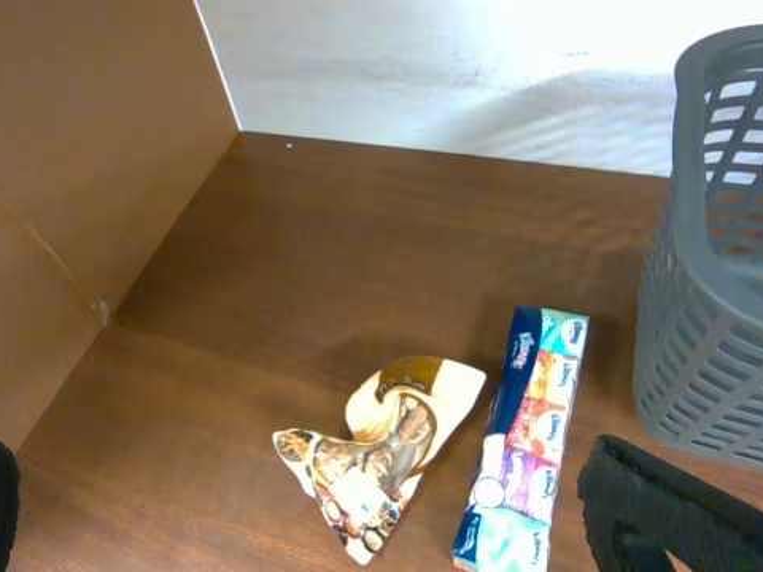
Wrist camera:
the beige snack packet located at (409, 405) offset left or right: Right: 3.4 inches.
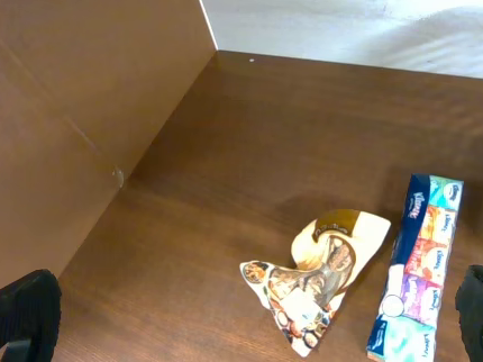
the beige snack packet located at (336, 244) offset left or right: Right: 3.4 inches.
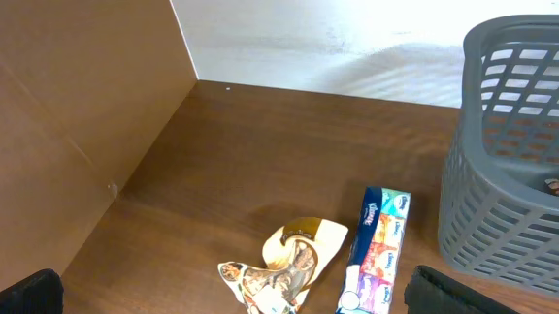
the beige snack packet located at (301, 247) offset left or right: Right: 3.3 inches.
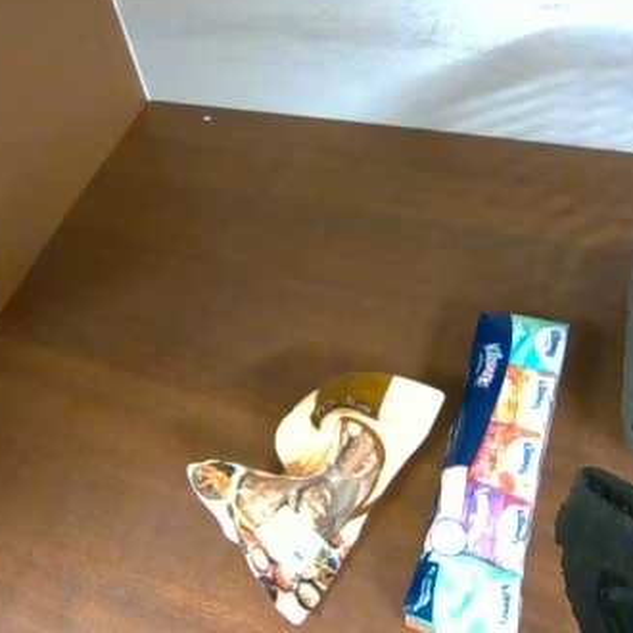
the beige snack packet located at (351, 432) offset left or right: Right: 3.3 inches.
